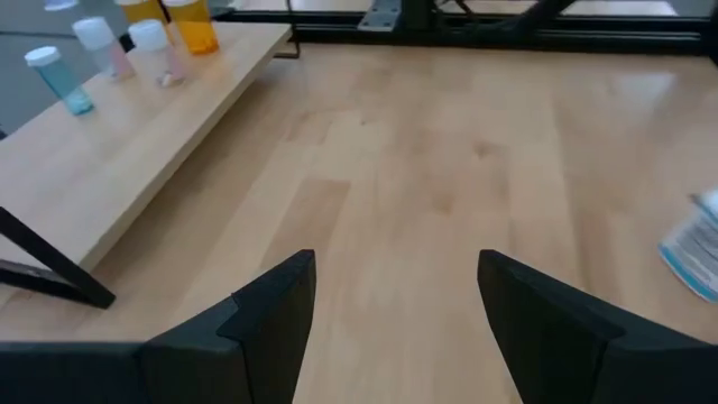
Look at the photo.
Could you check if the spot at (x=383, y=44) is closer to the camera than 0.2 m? No.
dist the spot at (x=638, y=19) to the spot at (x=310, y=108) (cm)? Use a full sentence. The 3D distance between the spot at (x=638, y=19) and the spot at (x=310, y=108) comes to 44.4 cm.
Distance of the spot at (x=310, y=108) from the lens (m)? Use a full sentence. The z-distance from the camera to the spot at (x=310, y=108) is 0.430 m.
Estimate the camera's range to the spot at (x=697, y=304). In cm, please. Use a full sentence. The spot at (x=697, y=304) sits 23.6 cm from the camera.
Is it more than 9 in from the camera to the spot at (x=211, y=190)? Yes.
